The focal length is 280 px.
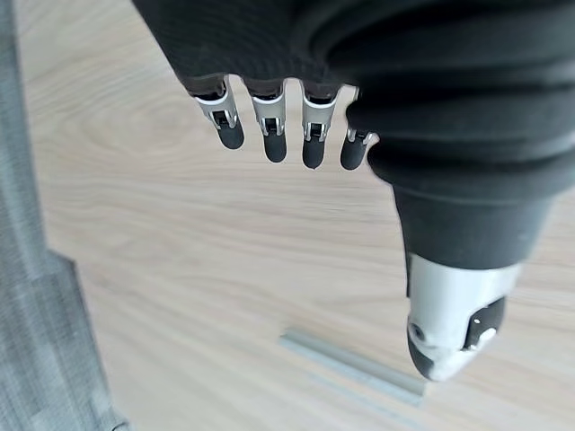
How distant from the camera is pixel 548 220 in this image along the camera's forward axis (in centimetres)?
19.9

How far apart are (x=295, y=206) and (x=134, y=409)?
0.69 metres

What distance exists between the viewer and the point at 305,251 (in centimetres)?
31.1

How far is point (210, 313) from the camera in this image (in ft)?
1.38

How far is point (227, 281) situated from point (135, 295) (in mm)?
239

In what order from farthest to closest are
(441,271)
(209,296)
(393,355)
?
(209,296) → (393,355) → (441,271)

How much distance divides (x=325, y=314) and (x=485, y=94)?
0.30 m

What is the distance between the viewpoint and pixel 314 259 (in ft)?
1.01

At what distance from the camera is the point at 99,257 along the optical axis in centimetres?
53.7

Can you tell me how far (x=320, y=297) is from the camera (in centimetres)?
31.9

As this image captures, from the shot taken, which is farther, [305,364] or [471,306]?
[305,364]

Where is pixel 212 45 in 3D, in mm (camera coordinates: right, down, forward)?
(-20, -45, 68)

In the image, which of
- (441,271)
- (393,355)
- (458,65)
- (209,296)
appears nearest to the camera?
(458,65)

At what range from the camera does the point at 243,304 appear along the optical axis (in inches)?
15.17

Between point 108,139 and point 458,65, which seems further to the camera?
point 108,139

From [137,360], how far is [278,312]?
1.348 feet

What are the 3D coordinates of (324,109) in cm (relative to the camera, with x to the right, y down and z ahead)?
(1.6, -6.1, 14.3)

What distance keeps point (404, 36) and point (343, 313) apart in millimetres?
295

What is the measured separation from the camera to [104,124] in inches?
15.87

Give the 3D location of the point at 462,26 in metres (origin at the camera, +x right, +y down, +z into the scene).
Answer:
(0.023, -0.028, 0.038)

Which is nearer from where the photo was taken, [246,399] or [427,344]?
[427,344]

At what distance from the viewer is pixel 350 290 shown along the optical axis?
0.30 metres

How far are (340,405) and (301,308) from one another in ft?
0.44
